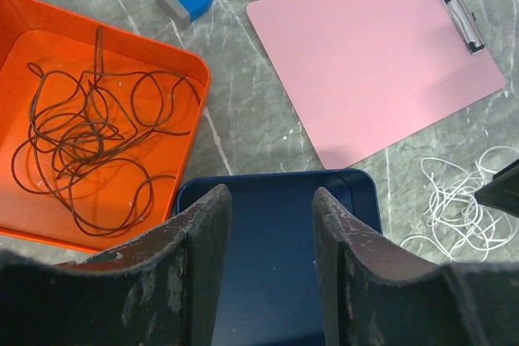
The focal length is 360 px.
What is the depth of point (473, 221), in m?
0.43
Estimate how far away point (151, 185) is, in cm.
33.6
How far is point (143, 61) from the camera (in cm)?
35.8
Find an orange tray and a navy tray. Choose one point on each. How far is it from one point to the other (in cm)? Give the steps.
Orange tray: at (25, 32), depth ≈ 33.4 cm
Navy tray: at (268, 315), depth ≈ 34.2 cm
Gap across the image ≈ 35.5 cm
Depth gap = 34.2 - 33.4 = 0.8 cm
Distance = √(gap across the image² + depth gap²) = √(35.5² + 0.8²) = 35.5 cm
